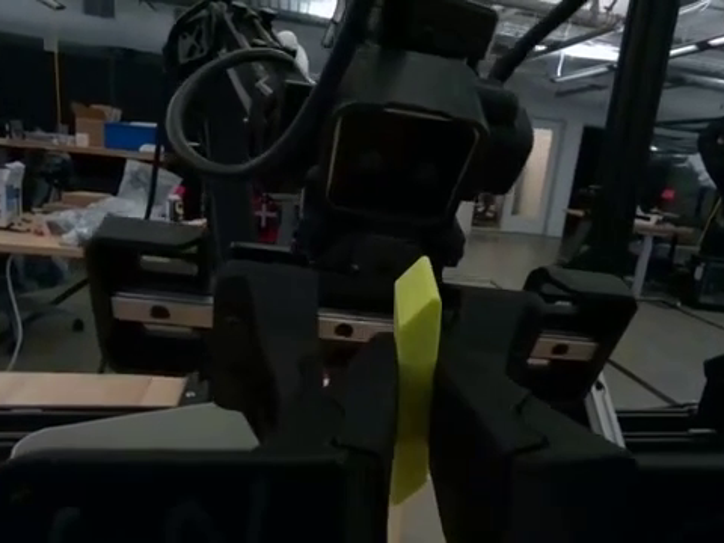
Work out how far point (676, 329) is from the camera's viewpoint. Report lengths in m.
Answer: 3.944
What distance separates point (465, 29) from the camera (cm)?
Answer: 18.5
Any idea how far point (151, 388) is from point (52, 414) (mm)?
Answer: 116
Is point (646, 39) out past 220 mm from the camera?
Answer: Yes.
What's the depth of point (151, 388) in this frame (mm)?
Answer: 591
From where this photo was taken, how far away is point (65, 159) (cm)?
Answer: 239.1
